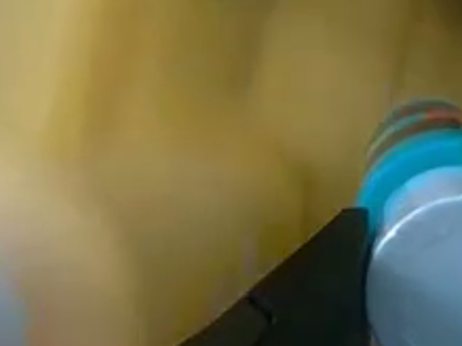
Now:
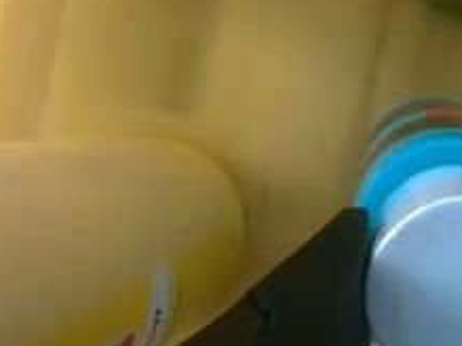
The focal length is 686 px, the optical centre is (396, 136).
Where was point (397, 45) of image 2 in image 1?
[420, 49]
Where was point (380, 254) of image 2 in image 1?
on the gripper
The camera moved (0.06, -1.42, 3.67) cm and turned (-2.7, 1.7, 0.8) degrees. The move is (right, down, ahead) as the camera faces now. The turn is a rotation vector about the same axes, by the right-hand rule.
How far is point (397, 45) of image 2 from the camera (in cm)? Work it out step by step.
Match in image 1: (420, 49)
Lens distortion: small
Without the rotation = (420, 49) rotated by (2.7, -1.7, -0.8) degrees = (398, 16)
Shift in y = 16 - 45 = -29 px
Pixels from centre = 16 - 136 = -120 px
Depth = (focal length * move down - pixels from centre * move ahead) / shift = (686 * (-1.42) - (-120) * 3.67) / (-29) = (-974.12 - (-440.4)) / (-29) = -533.72 / (-29) = 18.4 cm
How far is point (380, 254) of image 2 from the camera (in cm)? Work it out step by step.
Match in image 1: it moves with the camera, so can't triangulate
Estimated depth: about 8.9 cm
